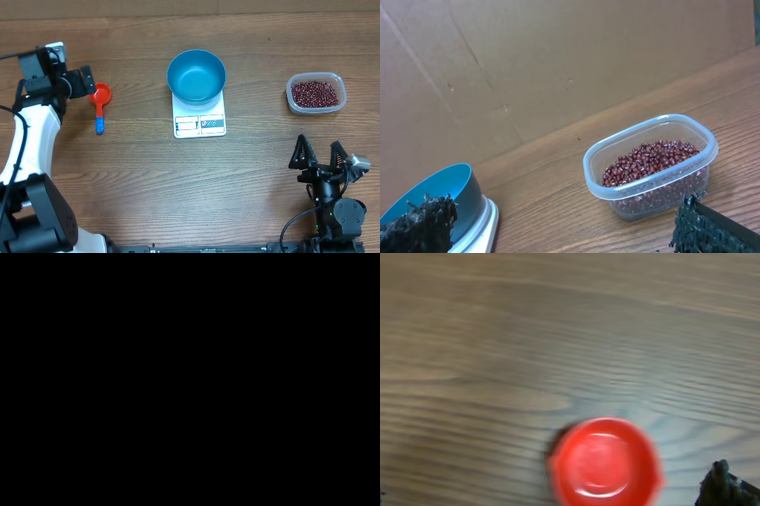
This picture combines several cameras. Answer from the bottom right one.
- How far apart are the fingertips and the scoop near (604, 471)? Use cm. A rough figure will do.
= 14
